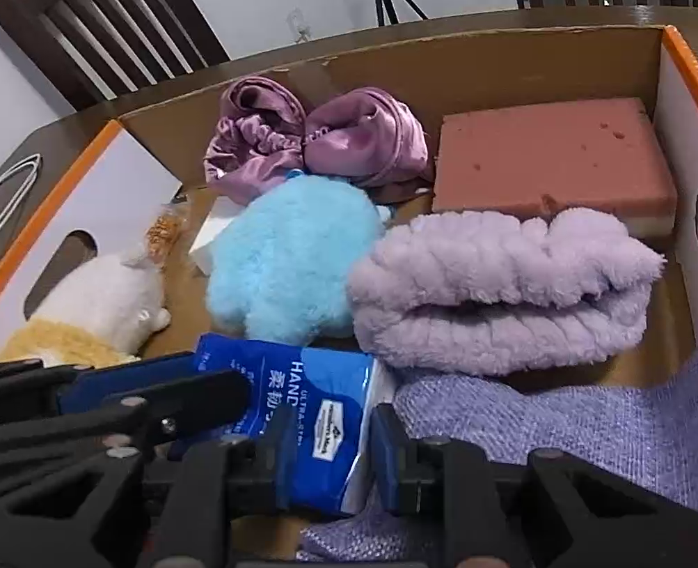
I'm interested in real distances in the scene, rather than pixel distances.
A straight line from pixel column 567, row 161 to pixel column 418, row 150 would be seven centimetres long.
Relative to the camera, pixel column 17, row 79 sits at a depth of sixty-four centimetres.
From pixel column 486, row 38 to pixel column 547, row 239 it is eleven centimetres.
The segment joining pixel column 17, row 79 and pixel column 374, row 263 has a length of seventy-seven centimetres.
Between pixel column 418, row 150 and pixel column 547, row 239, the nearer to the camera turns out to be pixel column 547, row 239.
